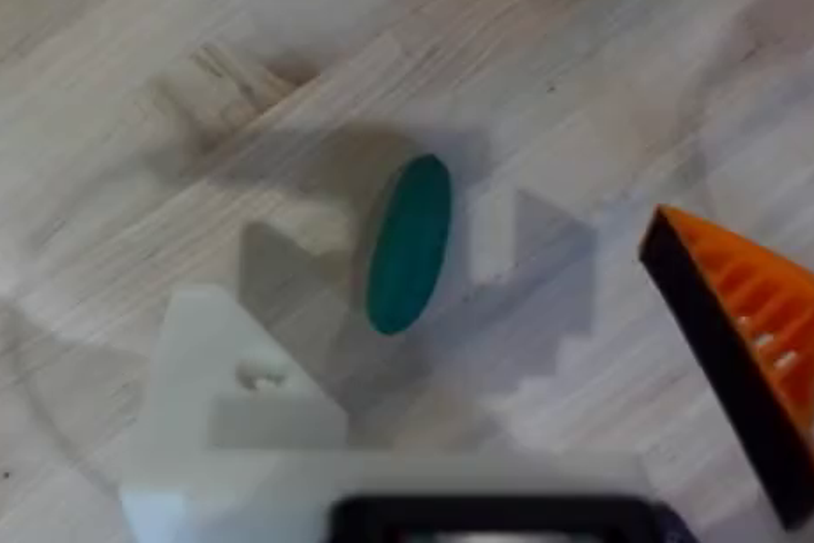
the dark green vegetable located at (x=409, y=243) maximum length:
3.6 inches
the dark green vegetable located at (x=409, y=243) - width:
1.5 inches
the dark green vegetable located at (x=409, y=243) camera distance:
12.2 inches
